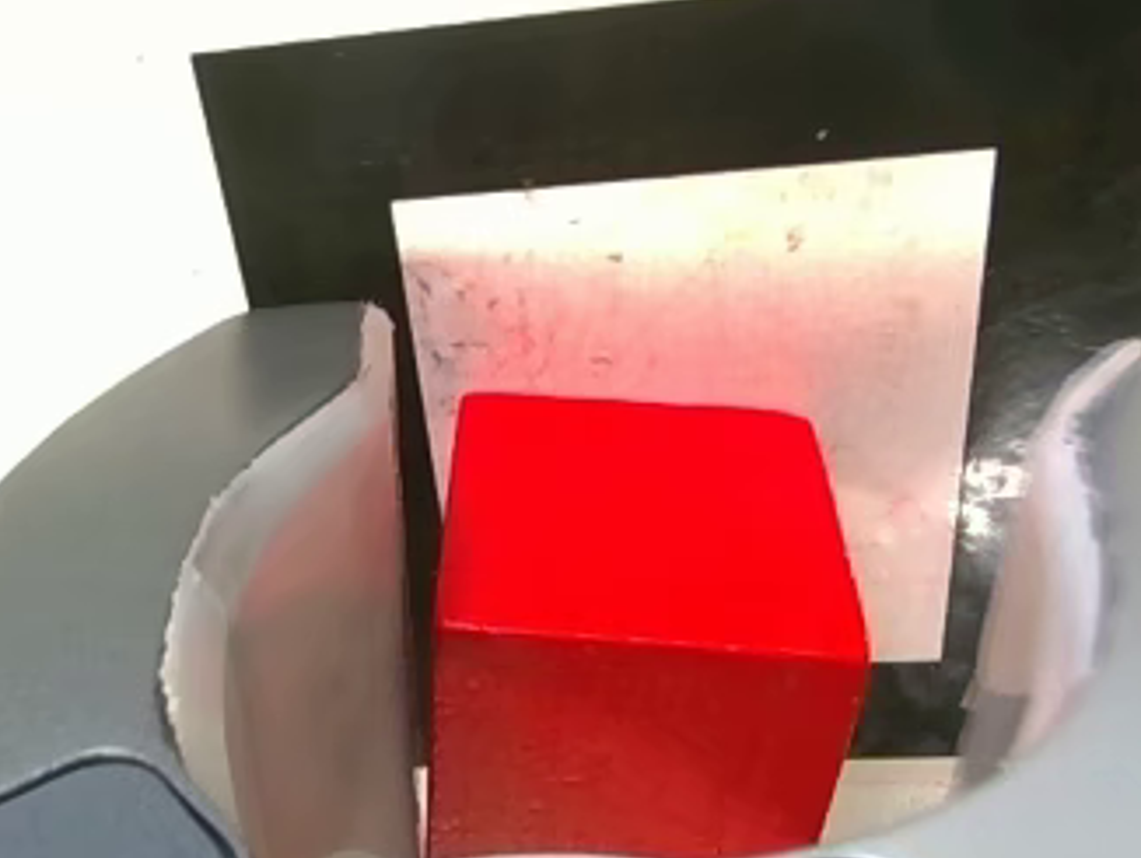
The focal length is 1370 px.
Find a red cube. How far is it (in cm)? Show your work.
Location: (649, 618)
Endpoints: (439, 626), (866, 642)
Size in pixels = sqrt((866 - 439)^2 + (642 - 626)^2) = 427 px
Real size ≈ 3.9 cm
Distance from the camera = focal length * real size / size in pixels = 1370 * 3.9 / 427 = 12.5 cm
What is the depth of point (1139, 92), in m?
0.13
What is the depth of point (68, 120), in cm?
14.5
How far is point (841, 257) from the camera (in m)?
0.14
